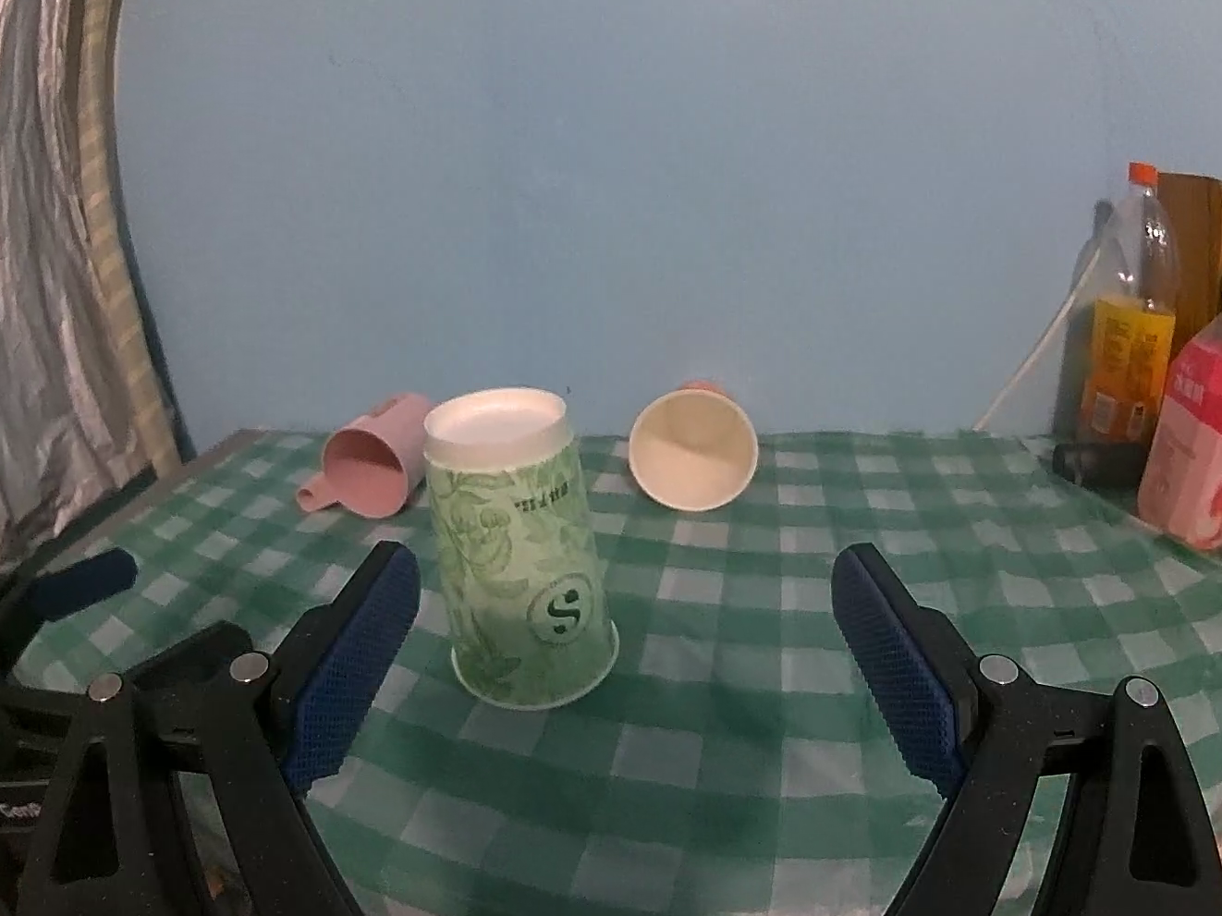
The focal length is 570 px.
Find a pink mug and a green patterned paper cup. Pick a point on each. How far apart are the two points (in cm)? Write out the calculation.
Pink mug: pixel (371, 471), depth ≈ 43.0 cm
Green patterned paper cup: pixel (535, 639), depth ≈ 22.2 cm
Offset in the image plane ≈ 17.7 cm
Depth offset = 43.0 - 22.2 = 20.8 cm
Distance = √(offset in the image plane² + depth offset²) = √(17.7² + 20.8²) = 27.3 cm
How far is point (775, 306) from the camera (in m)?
0.456
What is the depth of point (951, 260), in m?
0.418
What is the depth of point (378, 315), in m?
0.504
